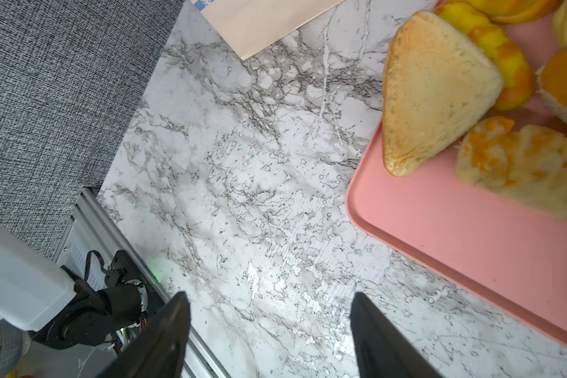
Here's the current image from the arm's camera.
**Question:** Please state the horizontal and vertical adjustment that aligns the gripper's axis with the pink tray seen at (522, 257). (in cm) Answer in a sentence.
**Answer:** Move the gripper 22.8 centimeters to the right and 7.3 centimeters down.

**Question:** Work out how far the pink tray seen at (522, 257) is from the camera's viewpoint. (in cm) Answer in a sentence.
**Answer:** Its depth is about 21.2 centimeters.

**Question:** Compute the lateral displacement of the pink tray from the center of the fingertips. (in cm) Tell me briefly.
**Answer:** Just about 22.8 centimeters to the right.

